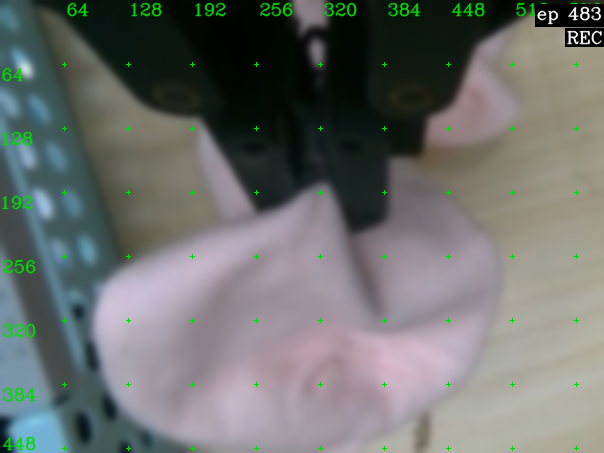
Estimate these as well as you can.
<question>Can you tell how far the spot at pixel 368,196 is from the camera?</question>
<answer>Around 98 millimeters.</answer>
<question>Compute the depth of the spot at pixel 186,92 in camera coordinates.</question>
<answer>Around 79 millimeters.</answer>
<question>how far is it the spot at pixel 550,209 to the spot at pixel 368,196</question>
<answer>Around 115 millimeters.</answer>
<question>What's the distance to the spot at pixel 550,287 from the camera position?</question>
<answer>Around 187 millimeters.</answer>
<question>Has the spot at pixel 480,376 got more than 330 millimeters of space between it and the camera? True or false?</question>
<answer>False.</answer>
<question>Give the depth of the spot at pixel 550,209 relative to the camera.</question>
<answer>Around 185 millimeters.</answer>
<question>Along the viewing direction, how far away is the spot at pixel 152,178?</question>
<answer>Around 204 millimeters.</answer>
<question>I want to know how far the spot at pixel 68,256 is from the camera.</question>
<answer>Around 173 millimeters.</answer>
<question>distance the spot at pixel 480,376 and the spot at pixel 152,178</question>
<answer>Around 134 millimeters.</answer>
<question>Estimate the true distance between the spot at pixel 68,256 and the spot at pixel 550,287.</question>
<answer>Around 154 millimeters.</answer>
